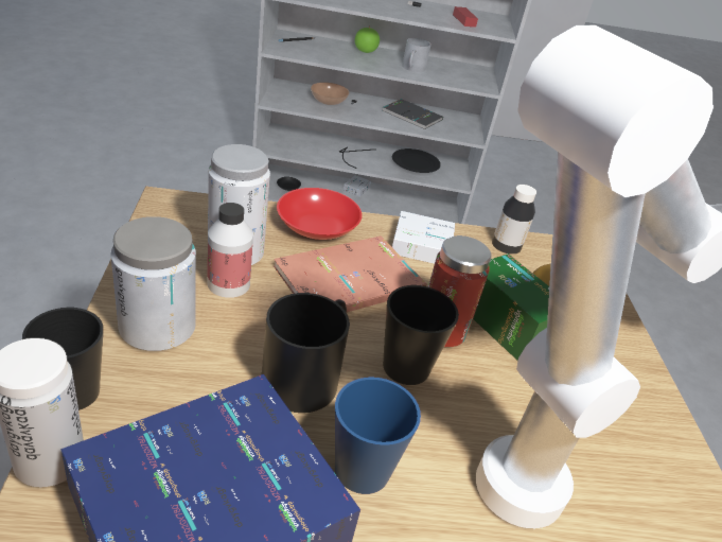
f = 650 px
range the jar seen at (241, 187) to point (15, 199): 169.5 cm
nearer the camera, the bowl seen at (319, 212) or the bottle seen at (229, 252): The bottle
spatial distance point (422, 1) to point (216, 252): 166.2 cm
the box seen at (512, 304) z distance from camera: 80.3 cm
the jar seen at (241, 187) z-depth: 79.8 cm
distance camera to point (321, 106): 223.9 cm
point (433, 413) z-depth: 73.0 cm
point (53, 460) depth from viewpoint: 56.4 cm
